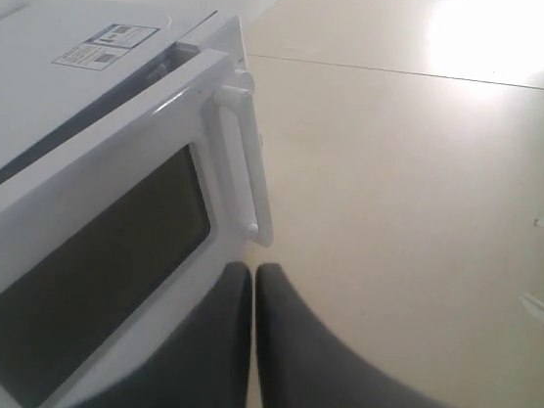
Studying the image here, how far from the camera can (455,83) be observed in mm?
801

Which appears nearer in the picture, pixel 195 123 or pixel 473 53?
pixel 195 123

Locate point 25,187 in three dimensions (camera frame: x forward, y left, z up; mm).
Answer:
(318, 164, 11)

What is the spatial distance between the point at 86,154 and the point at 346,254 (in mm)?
328

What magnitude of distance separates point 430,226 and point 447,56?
42.6 cm

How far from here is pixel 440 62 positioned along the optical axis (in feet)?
2.813

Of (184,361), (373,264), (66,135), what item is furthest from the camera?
(373,264)

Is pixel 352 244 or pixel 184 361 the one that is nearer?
pixel 184 361

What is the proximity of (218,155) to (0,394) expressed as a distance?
0.870 ft

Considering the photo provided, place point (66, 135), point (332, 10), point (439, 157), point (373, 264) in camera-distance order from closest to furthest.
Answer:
1. point (66, 135)
2. point (373, 264)
3. point (439, 157)
4. point (332, 10)

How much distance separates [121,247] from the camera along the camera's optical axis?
422 millimetres

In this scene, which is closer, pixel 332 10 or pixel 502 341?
pixel 502 341

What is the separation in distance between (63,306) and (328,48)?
0.751 m

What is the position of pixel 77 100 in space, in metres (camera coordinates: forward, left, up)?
(0.391, 0.159, 0.085)

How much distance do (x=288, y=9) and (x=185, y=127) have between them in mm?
827

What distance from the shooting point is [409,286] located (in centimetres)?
52.6

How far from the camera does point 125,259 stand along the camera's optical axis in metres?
0.432

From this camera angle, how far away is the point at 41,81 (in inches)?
16.79

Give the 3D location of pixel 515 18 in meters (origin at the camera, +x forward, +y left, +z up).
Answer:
(0.940, -0.466, 0.357)

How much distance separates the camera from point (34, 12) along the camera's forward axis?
0.570 m

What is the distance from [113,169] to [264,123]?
448 mm

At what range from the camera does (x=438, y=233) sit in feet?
1.881

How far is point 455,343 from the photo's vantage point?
472 mm
